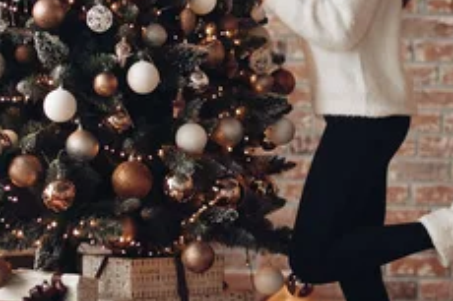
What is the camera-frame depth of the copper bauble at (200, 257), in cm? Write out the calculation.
Edge pixels: (198, 240), (198, 274)
Real size across the view ≈ 7.0 cm
Size in the image = 274 − 240 = 34 px
Focal length ≈ 1380 px
Depth = focal length × real size / size in the image = 1380 × 7.0 / 34 = 284.1 cm
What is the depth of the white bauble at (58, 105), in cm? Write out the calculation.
Edge pixels: (60, 86), (59, 124)
Real size across the view ≈ 7.3 cm
Size in the image = √((60 − 59)² + (124 − 86)²) = 38 px
Depth = focal length × real size / size in the image = 1380 × 7.3 / 38 = 265.1 cm
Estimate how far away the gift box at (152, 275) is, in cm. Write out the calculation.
Edge pixels: (82, 273), (224, 279)
Real size across the view ≈ 28.9 cm
Size in the image = √((224 − 82)² + (279 − 273)²) = 142 px
Depth = focal length × real size / size in the image = 1380 × 28.9 / 142 = 280.9 cm
